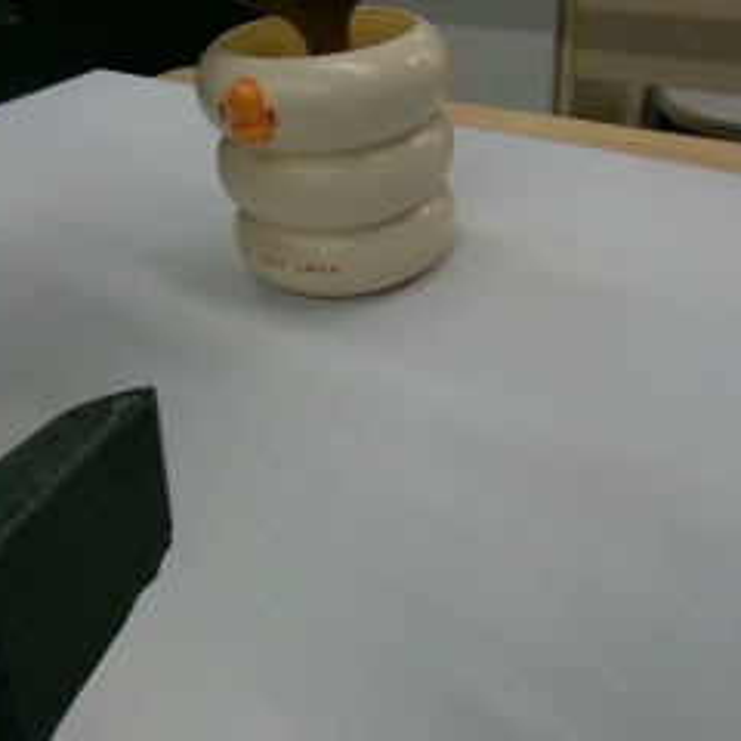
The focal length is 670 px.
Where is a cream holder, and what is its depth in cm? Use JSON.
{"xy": [338, 143], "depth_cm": 24.7}
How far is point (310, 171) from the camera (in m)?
0.254
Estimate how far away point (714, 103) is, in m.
1.780
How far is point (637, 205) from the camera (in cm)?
34.5
